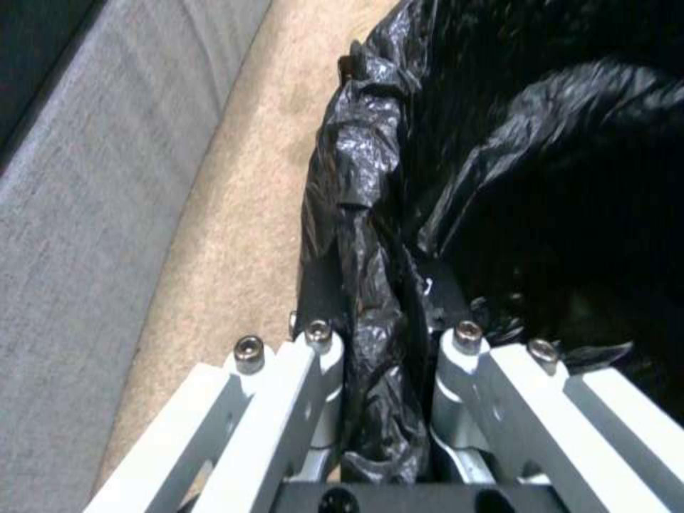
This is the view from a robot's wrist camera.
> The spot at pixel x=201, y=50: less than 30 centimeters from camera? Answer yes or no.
no
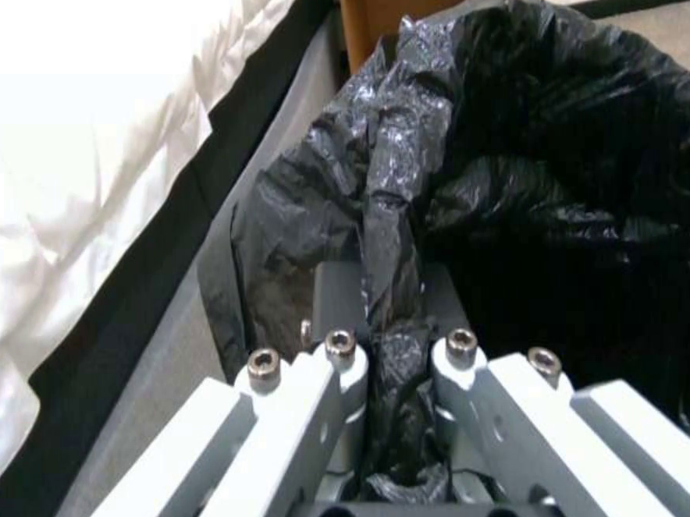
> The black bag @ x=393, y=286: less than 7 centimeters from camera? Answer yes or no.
no
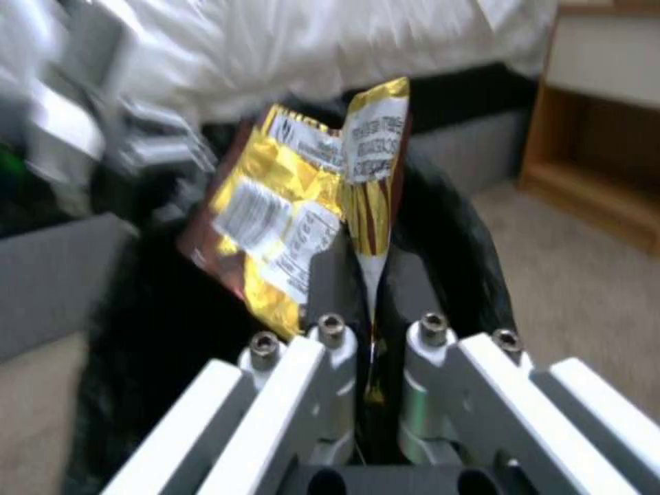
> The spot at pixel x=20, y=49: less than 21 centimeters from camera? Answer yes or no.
no
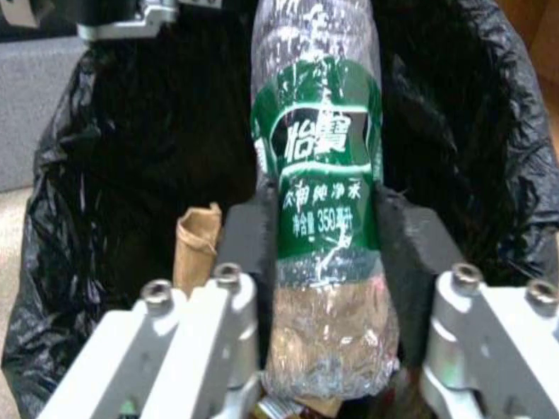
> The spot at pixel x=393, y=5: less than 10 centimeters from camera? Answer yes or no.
no
